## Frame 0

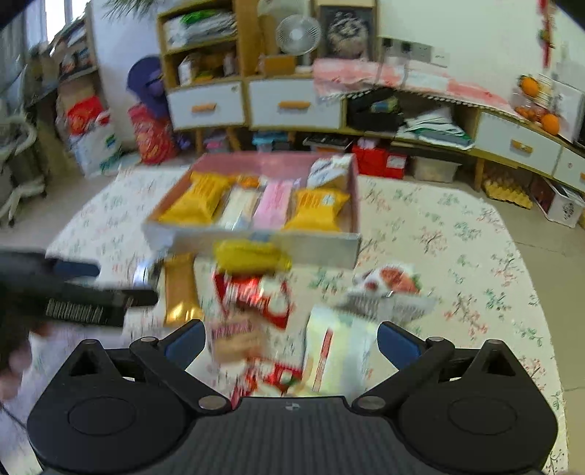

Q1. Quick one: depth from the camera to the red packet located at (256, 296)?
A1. ~22.4 cm

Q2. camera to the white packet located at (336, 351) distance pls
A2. ~20.5 cm

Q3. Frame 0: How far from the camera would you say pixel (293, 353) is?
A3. ~21.8 cm

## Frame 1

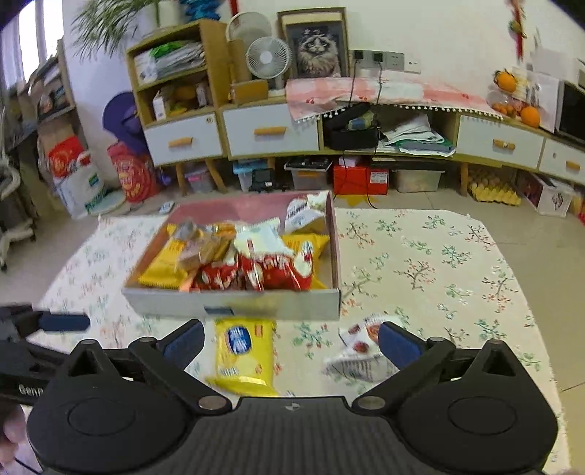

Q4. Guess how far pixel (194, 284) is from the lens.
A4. ~26.1 cm

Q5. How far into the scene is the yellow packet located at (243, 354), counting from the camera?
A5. ~22.4 cm

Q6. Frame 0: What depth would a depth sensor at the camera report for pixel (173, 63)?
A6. ~88.6 cm

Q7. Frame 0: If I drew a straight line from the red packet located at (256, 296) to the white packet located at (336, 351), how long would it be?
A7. ~8.0 cm

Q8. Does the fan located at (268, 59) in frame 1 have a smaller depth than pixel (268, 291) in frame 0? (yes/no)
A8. no

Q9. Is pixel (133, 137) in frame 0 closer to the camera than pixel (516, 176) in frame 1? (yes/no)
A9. no

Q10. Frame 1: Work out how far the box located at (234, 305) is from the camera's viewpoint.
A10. ~26.2 cm

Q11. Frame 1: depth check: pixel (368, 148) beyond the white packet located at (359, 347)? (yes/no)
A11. yes

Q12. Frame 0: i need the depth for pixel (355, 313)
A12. ~24.4 cm

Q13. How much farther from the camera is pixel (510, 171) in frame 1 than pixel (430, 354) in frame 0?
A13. 96.1 cm

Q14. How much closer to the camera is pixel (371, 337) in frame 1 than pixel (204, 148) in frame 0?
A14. 98.9 cm

